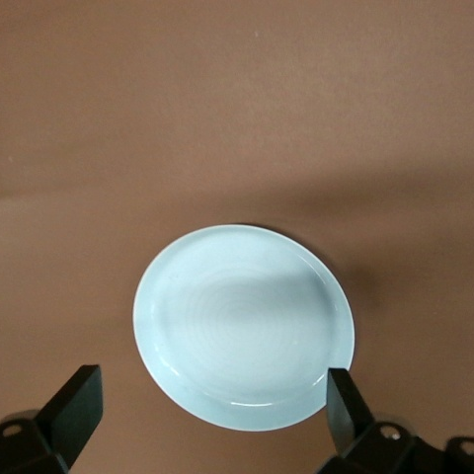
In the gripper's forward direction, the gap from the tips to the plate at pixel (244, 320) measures 0.16 m.
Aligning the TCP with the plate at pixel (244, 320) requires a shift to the right.
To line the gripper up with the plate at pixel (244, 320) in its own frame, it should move 0.01 m right and 0.03 m down.
